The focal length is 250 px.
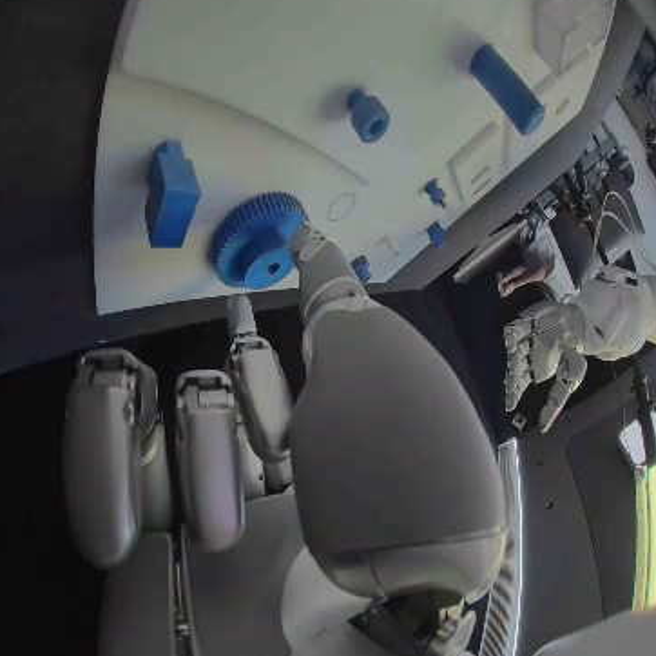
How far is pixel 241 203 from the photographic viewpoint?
114 millimetres

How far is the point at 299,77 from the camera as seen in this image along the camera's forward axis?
6.5 centimetres

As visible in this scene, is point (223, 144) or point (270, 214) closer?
point (223, 144)

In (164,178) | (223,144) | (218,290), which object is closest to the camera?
(164,178)

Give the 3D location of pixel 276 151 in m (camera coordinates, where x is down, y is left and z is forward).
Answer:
(-0.065, 0.022, 0.099)

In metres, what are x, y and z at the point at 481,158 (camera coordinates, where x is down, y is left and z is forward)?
(-0.124, -0.141, 0.182)

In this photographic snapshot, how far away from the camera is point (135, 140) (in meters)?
0.059

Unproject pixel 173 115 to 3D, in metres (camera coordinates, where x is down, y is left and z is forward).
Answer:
(-0.059, 0.050, 0.061)

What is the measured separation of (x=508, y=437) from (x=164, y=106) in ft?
9.975

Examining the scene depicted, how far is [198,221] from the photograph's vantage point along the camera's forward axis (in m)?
0.105

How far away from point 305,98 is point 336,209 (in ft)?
0.299

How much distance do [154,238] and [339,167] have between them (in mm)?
102

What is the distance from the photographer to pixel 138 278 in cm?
10.8

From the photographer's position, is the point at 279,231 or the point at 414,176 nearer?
the point at 279,231

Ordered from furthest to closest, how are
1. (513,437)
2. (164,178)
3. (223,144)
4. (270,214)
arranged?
(513,437)
(270,214)
(223,144)
(164,178)

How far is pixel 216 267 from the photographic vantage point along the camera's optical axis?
12.3 cm

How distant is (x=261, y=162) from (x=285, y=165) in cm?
1.3

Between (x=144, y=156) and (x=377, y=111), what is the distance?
85 millimetres

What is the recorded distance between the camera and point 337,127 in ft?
0.303

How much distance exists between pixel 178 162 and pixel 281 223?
6.4 centimetres

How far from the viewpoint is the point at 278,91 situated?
66mm

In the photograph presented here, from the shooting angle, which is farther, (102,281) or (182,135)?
(102,281)

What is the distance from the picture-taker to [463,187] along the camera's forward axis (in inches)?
8.55
